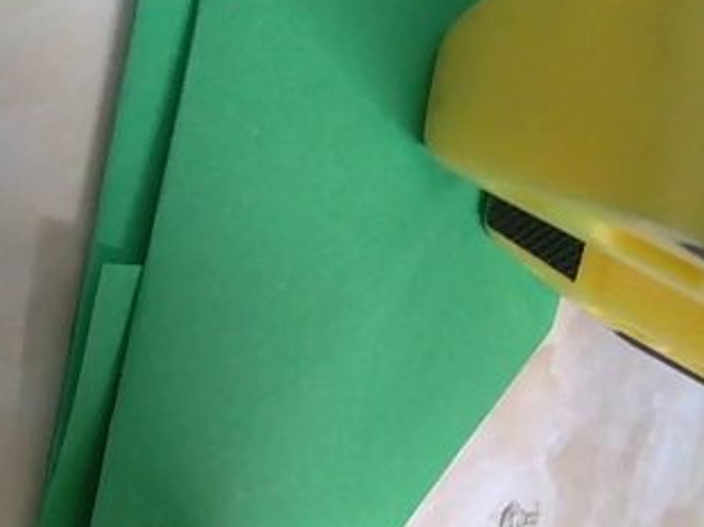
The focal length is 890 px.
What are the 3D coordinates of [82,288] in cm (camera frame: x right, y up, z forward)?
(-2.6, -0.2, 8.2)

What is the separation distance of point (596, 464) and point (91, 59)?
0.136 metres

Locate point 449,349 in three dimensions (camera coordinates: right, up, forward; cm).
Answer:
(1.4, -1.2, 13.0)

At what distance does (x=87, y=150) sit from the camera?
0.081 m

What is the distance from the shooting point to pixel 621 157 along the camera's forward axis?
7.3 cm

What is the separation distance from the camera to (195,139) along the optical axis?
8.9cm

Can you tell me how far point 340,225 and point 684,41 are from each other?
0.044 metres

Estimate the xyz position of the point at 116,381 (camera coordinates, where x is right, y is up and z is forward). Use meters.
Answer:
(-0.023, -0.012, 0.086)

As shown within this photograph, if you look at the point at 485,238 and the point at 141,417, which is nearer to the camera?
the point at 141,417

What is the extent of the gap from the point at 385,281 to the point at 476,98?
2.9 centimetres

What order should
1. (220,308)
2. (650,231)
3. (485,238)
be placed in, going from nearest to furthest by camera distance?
(650,231), (220,308), (485,238)

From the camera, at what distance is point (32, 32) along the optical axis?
75 millimetres

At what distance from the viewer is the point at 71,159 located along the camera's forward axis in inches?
3.14

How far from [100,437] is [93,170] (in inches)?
1.04

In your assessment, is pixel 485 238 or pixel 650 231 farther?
pixel 485 238

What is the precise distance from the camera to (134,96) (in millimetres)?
83

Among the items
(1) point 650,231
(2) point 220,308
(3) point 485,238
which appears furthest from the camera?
(3) point 485,238

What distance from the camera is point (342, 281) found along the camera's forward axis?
0.351ft

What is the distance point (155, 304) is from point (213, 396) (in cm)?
1.4

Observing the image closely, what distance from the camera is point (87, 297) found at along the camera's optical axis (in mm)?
82

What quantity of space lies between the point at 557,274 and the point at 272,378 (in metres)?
0.050

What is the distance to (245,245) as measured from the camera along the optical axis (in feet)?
0.312
